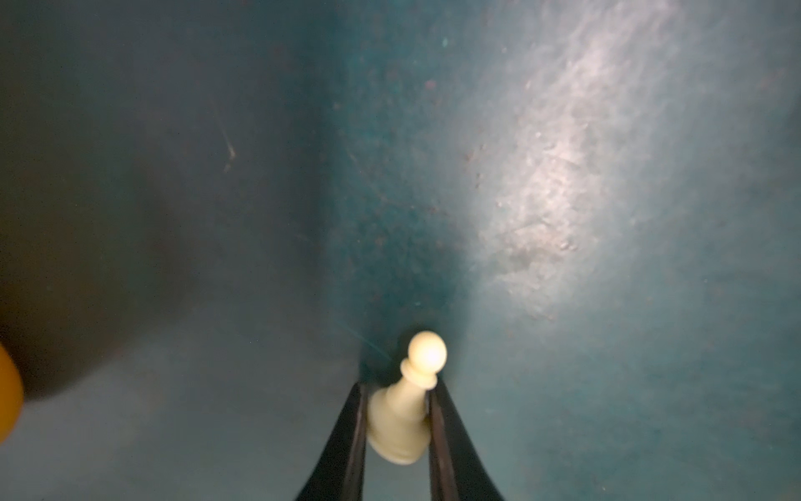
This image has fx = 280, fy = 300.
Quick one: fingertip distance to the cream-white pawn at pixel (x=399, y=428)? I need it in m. 0.010 metres
